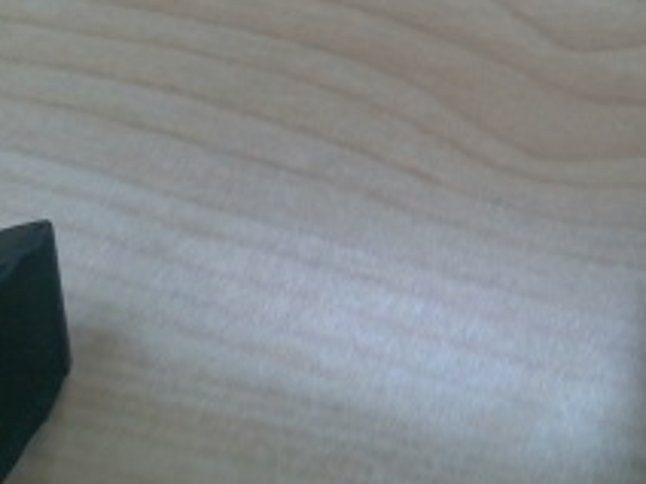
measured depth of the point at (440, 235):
106 mm
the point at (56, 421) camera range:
95 mm
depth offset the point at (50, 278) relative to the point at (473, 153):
-31 mm
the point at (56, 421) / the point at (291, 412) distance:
33 mm
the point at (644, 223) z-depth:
106 mm
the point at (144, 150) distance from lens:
112 mm
